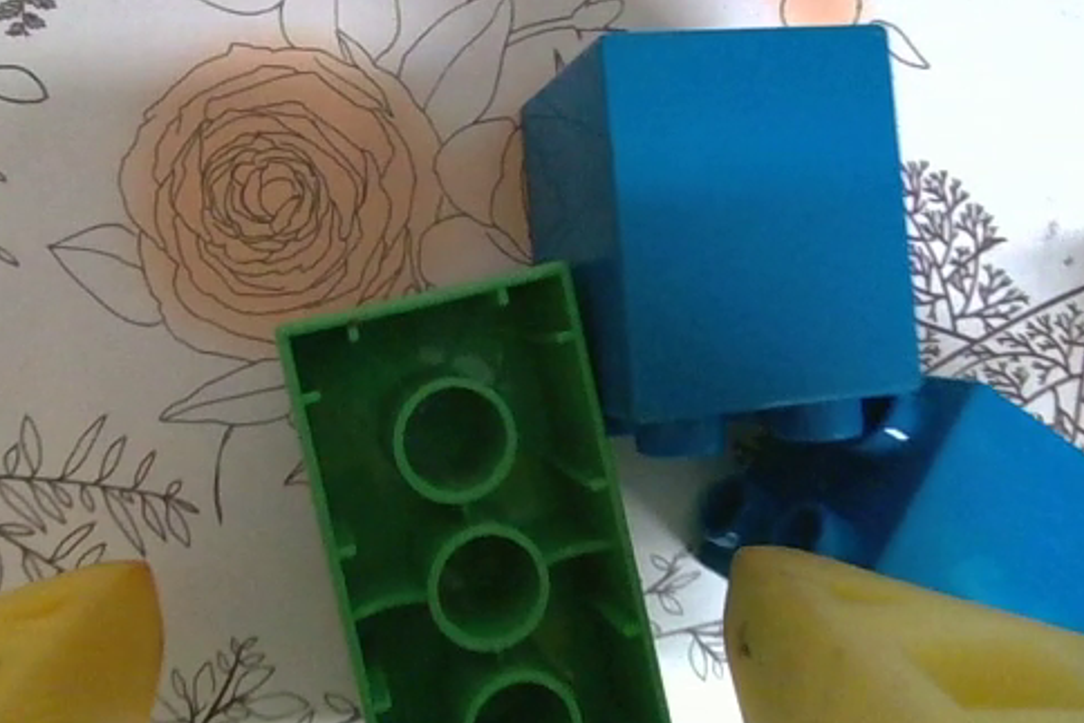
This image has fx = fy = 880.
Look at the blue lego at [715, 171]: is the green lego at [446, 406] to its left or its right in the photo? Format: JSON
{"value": "left"}

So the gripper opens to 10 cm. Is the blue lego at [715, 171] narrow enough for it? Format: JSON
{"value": true}

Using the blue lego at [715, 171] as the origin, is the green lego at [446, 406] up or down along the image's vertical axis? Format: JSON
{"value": "down"}

